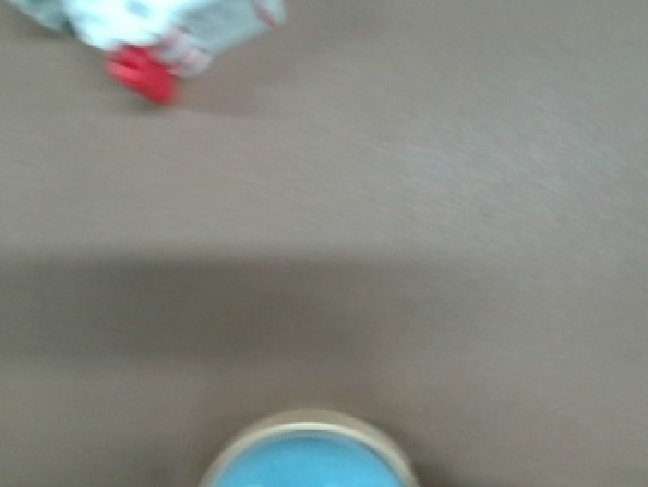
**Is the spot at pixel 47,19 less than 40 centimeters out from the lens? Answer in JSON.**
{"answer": true}

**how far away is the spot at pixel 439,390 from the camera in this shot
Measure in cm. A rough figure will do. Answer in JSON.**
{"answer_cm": 19}

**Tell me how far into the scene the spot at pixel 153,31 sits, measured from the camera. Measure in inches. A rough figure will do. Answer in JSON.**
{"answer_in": 6}

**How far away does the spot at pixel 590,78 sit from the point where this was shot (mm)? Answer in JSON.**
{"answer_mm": 184}

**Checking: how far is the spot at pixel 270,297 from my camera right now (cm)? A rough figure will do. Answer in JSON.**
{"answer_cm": 19}

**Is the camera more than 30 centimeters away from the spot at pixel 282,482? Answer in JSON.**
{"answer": false}

